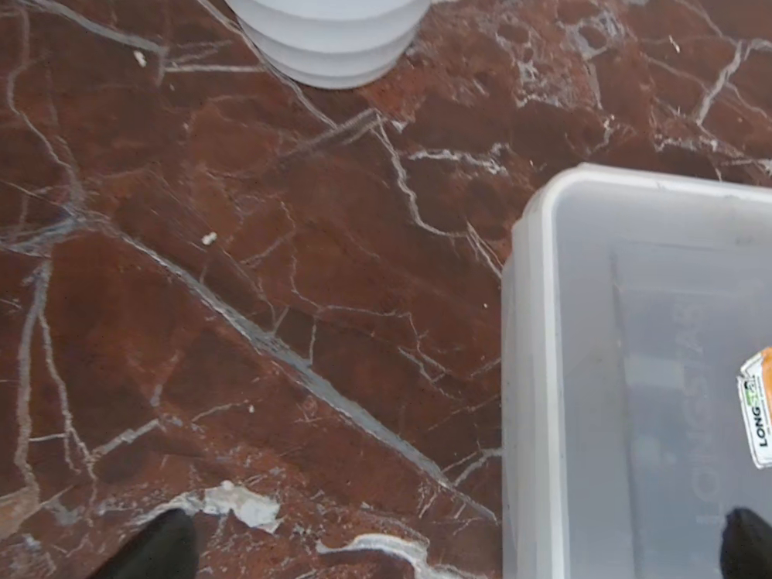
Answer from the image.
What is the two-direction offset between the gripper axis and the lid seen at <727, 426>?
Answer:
right 9.4 cm and down 4.9 cm
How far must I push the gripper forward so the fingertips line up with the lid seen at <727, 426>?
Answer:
7.5 cm
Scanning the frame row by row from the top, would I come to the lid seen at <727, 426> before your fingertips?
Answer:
yes
